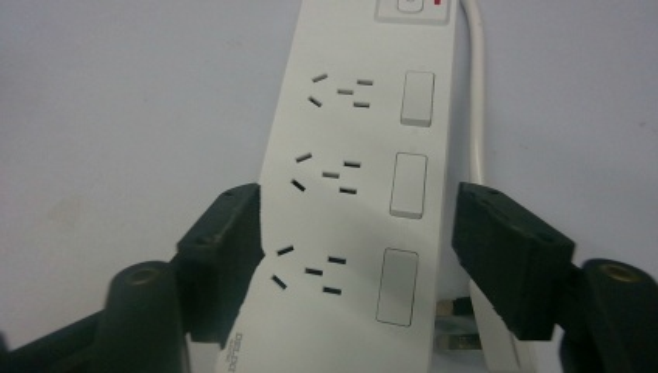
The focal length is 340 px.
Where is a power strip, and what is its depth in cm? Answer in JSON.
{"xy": [337, 313], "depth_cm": 13.8}
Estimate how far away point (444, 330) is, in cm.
14.8
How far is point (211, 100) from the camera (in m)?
0.21
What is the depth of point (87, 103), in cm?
22.0
